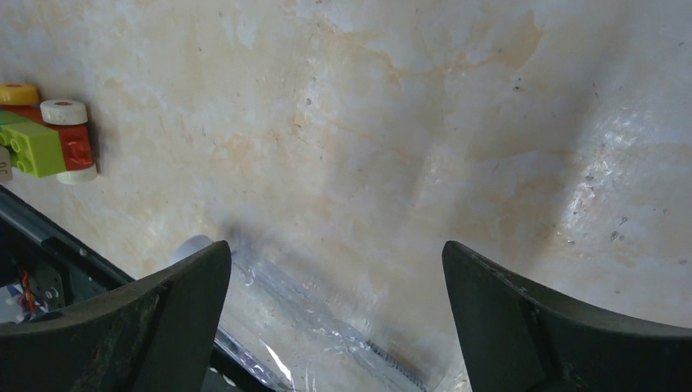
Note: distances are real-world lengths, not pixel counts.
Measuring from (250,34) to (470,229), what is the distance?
154mm

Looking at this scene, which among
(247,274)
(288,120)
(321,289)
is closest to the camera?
(288,120)

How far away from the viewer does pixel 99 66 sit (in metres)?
0.251

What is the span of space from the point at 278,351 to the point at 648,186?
9.80 inches

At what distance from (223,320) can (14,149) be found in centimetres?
19.1

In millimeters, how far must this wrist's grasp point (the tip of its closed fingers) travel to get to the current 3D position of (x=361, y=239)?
55

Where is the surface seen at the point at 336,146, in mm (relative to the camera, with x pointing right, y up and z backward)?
(-5, 28, -189)

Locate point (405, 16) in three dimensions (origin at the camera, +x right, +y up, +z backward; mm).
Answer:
(26, 79, -152)

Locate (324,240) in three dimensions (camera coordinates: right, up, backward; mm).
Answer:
(-13, -25, -214)

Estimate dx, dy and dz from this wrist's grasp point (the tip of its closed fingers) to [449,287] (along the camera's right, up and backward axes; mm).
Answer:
(45, -15, 9)

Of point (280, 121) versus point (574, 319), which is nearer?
point (574, 319)

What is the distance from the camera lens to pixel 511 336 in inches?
3.49

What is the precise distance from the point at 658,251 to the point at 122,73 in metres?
0.318

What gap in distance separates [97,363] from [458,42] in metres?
0.158

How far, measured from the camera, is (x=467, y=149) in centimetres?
16.0

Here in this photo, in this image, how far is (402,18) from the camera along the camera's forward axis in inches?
6.04

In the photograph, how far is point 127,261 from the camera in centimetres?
32.6

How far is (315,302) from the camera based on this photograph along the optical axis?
0.235m

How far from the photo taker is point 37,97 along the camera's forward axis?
0.291m

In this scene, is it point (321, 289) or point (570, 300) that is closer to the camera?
point (570, 300)

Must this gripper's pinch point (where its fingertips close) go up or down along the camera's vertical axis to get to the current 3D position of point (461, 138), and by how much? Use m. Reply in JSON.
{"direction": "up", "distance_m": 0.048}

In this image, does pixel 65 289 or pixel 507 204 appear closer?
pixel 507 204

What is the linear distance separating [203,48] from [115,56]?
84mm

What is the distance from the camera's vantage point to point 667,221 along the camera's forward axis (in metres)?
0.136

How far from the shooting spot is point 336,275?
219 mm

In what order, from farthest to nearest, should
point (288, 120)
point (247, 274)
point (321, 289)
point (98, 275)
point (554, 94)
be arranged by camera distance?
point (98, 275) > point (247, 274) > point (321, 289) > point (288, 120) > point (554, 94)

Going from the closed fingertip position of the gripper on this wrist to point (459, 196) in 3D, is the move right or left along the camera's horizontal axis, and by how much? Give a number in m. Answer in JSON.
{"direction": "right", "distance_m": 0.058}
